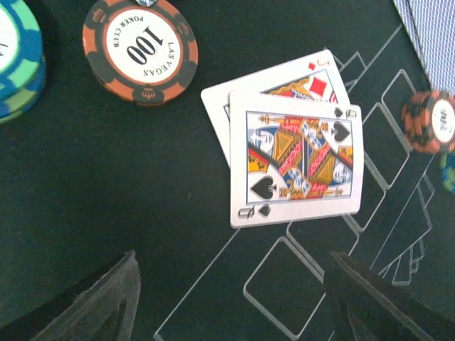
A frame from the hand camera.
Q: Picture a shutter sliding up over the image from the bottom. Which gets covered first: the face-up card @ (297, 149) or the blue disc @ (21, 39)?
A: the face-up card
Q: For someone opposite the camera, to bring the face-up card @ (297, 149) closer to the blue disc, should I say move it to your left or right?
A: right
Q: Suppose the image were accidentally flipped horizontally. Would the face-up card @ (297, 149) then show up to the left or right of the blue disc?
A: left
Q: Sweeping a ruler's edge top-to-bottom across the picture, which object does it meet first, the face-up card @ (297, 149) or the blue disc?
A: the blue disc
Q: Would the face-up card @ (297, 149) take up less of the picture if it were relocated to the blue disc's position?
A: no
